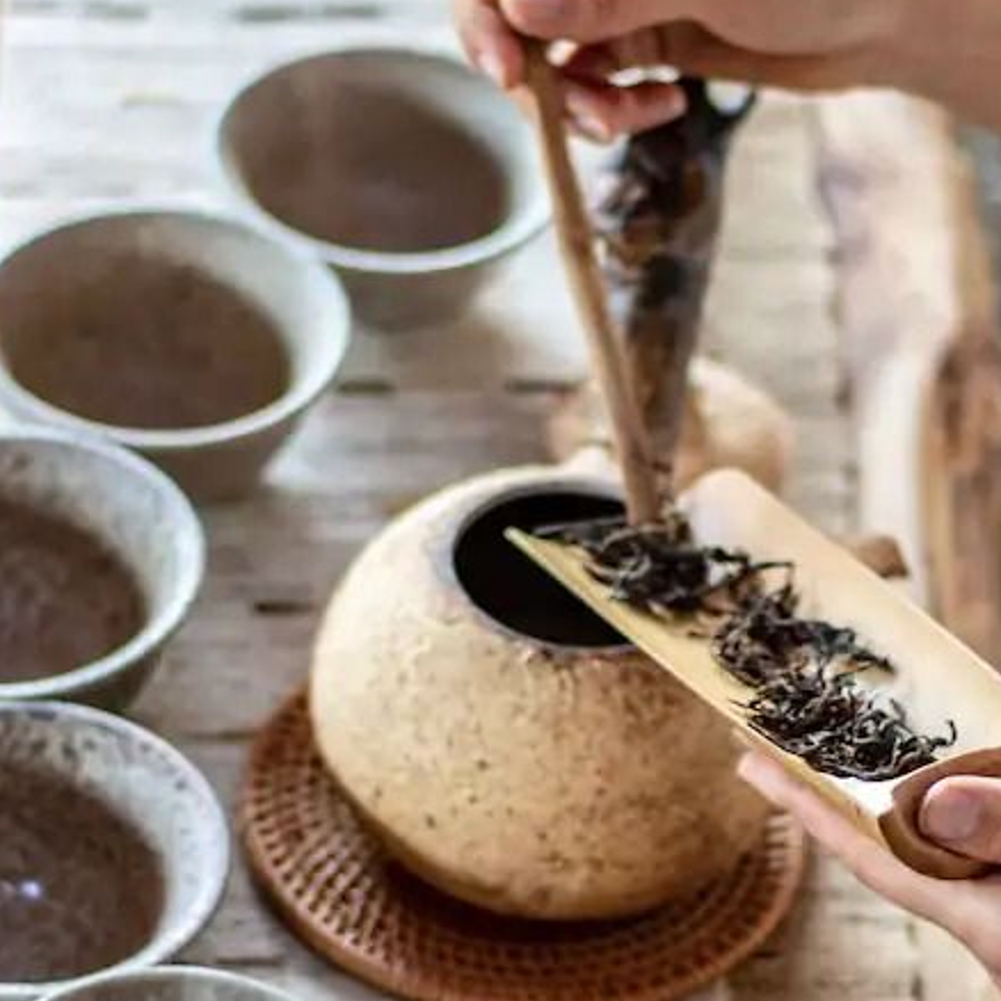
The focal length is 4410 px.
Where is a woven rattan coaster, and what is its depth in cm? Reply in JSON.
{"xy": [471, 940], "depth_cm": 98.5}
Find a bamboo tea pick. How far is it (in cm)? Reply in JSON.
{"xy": [581, 254], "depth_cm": 101.2}
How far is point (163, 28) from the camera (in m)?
1.208
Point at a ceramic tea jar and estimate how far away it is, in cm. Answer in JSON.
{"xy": [517, 721], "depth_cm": 94.9}
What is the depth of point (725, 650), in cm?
93.2
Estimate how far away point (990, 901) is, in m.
0.869
